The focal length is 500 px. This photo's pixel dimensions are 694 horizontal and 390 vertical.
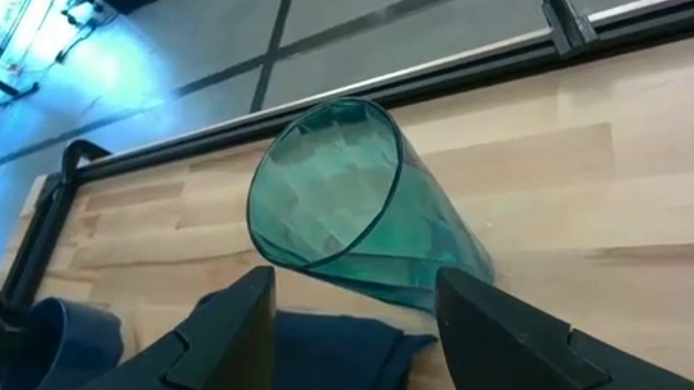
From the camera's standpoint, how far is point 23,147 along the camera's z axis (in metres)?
3.468

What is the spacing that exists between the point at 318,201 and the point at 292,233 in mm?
27

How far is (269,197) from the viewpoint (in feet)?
0.855

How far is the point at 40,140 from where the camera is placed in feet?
11.032

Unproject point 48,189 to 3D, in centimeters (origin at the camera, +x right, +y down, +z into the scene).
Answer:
(-49.1, -0.9, 78.4)

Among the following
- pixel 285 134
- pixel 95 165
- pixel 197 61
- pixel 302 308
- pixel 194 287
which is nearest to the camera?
pixel 285 134

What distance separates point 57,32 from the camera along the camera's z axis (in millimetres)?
4204

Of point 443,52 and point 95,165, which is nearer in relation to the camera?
point 95,165

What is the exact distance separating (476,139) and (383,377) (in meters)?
0.192

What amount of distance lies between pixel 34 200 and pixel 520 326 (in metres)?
0.918

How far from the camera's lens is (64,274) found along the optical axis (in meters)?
0.669

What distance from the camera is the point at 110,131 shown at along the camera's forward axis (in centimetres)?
280.2

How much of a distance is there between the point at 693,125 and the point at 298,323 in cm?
29.4

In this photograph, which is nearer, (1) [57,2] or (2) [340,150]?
(2) [340,150]

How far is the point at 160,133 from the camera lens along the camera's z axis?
97.24 inches

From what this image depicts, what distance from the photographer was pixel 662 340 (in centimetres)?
27.5

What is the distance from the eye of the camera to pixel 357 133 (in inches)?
10.28

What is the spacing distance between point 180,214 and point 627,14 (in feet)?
1.555

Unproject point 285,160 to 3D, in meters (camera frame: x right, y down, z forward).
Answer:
(-0.033, -0.019, 0.268)

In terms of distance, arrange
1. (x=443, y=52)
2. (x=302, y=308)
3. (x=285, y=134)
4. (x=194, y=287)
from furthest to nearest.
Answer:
(x=443, y=52)
(x=194, y=287)
(x=302, y=308)
(x=285, y=134)

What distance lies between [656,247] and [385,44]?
5.422 feet

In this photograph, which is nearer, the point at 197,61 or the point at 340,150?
the point at 340,150

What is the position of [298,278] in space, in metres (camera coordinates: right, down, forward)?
(-0.043, 0.073, 0.432)
